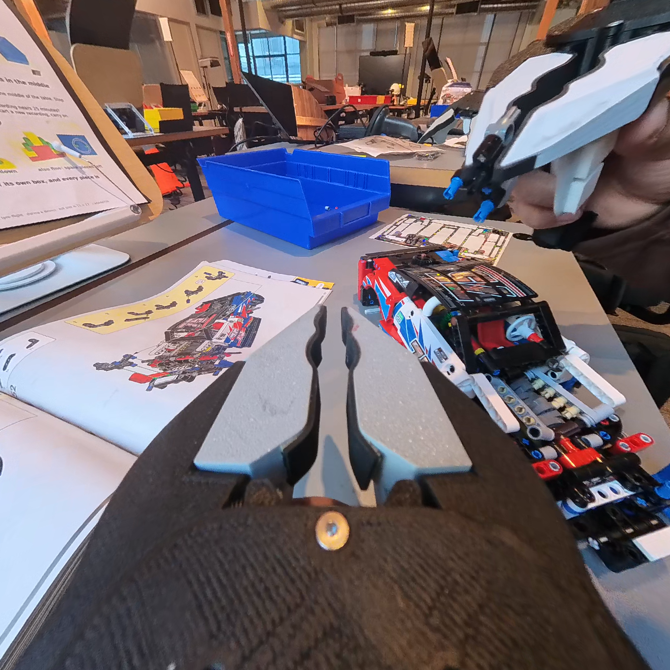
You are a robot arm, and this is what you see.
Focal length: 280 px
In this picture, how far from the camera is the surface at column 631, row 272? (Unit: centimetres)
22.4 centimetres
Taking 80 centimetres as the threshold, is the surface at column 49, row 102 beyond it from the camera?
nope
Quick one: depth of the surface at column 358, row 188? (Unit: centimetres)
54.8 centimetres
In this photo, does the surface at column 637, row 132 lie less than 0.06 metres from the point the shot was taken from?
nope
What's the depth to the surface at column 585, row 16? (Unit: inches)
6.1 inches
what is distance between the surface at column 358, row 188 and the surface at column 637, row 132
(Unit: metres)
0.464 metres
